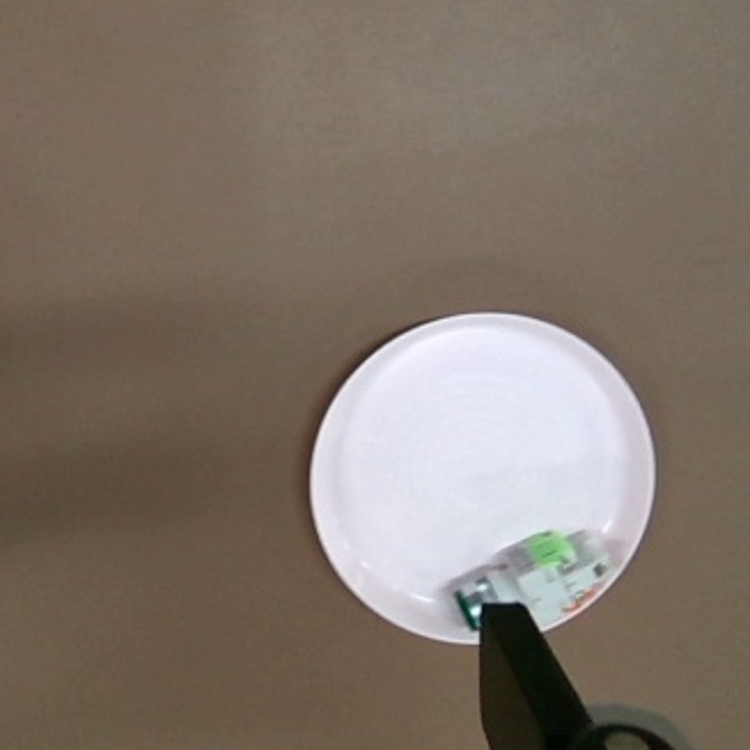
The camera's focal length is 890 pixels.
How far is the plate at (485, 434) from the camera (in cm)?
47.7
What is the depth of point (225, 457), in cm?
49.6
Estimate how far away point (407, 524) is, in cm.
49.6
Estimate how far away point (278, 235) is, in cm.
48.0
